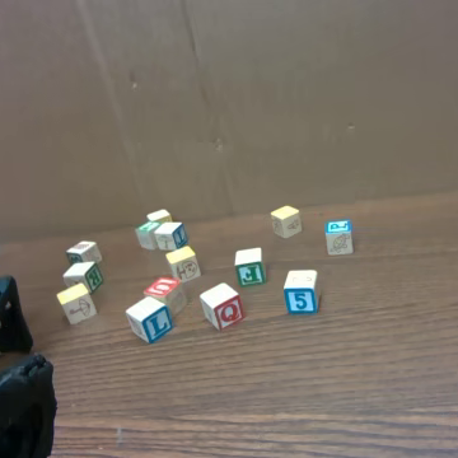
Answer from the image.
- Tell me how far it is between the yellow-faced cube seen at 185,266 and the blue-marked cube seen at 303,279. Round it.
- 6 in
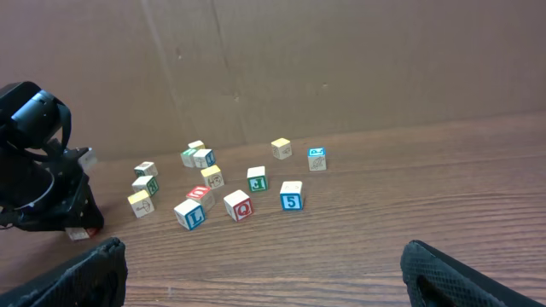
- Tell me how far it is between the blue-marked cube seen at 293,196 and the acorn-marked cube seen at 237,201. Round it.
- 3 in
